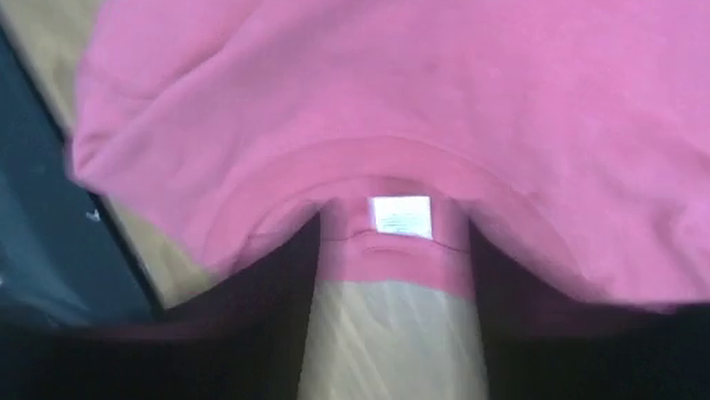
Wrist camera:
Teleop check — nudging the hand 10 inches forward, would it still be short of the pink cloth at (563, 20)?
no

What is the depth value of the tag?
10.5 inches

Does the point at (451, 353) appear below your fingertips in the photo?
yes

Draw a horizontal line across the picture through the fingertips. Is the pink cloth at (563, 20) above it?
yes

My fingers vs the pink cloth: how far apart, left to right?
right by 2.8 inches

